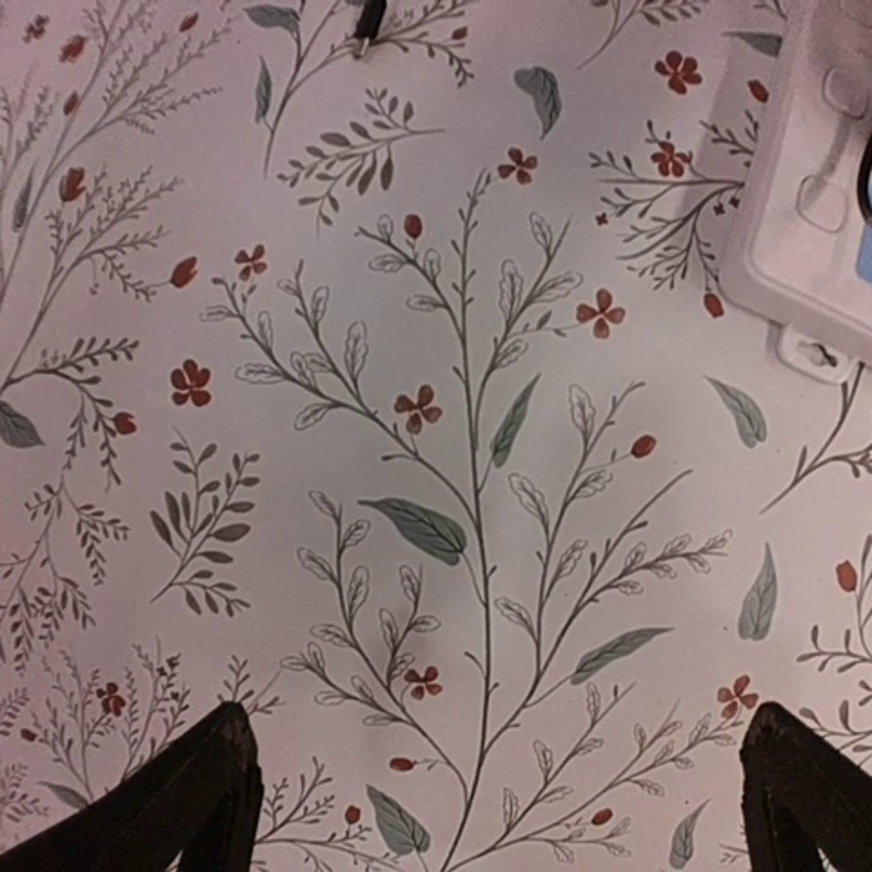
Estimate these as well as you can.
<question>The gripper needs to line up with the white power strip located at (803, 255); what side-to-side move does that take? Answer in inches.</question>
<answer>Right: 3 inches</answer>
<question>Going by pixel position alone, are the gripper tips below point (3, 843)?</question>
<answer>No</answer>
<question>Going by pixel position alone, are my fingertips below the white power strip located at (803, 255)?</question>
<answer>Yes</answer>
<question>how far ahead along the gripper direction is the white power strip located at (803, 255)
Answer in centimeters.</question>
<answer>10 centimeters</answer>
